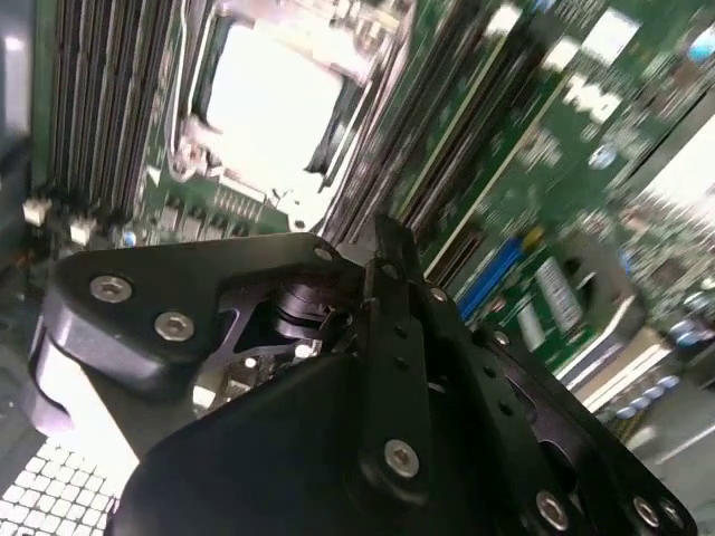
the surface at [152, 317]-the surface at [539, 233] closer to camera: The surface at [152, 317]
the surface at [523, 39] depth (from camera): 5.6 in
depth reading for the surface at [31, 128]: 7.3 in
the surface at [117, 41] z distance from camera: 6.3 in
